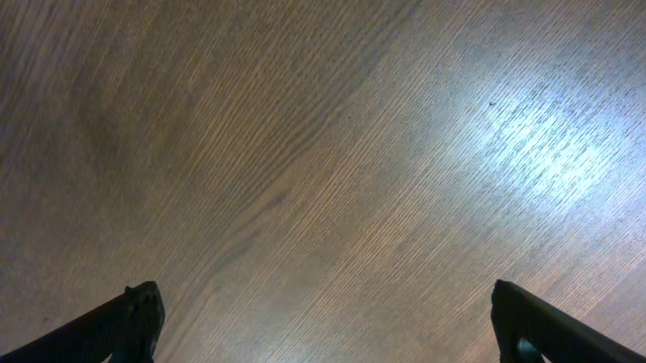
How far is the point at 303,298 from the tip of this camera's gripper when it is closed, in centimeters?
18.9

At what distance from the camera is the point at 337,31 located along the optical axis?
210 millimetres

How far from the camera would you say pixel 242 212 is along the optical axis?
0.807 feet

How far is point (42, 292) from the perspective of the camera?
0.855ft

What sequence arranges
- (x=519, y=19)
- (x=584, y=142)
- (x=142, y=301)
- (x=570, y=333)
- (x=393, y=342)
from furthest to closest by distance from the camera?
1. (x=393, y=342)
2. (x=584, y=142)
3. (x=519, y=19)
4. (x=142, y=301)
5. (x=570, y=333)

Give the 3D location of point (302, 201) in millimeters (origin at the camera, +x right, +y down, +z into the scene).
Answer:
(-13, 16, 245)

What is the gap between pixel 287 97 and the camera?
8.72 inches

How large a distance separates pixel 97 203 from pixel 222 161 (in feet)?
0.33

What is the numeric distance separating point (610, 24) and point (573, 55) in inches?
1.08

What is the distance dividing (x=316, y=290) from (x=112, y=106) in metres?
0.20

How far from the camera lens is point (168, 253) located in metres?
0.25

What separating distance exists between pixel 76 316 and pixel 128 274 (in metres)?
0.06

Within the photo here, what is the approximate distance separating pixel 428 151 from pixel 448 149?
1.5cm

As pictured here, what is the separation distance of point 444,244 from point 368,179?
0.278 ft

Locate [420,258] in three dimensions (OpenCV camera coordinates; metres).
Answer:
(0.081, 0.064, 0.265)

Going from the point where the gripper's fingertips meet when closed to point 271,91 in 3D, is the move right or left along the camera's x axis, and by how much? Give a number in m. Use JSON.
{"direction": "left", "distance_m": 0.033}

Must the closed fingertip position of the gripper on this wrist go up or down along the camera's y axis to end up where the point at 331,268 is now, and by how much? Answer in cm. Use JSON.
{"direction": "down", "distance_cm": 3.7}

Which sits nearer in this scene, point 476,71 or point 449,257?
point 476,71

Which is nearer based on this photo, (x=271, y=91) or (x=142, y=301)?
(x=142, y=301)

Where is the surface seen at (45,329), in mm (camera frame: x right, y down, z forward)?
(-229, 125, 271)

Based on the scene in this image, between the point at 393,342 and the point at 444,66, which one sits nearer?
the point at 444,66

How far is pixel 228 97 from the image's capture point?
220mm

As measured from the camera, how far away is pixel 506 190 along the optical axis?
249 millimetres

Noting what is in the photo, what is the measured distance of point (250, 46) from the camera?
211 mm

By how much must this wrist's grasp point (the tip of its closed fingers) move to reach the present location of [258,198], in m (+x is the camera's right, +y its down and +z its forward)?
(-0.045, -0.022, 0.148)

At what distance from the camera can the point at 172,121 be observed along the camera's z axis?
0.732ft

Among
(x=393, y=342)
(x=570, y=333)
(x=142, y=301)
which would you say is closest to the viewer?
(x=570, y=333)
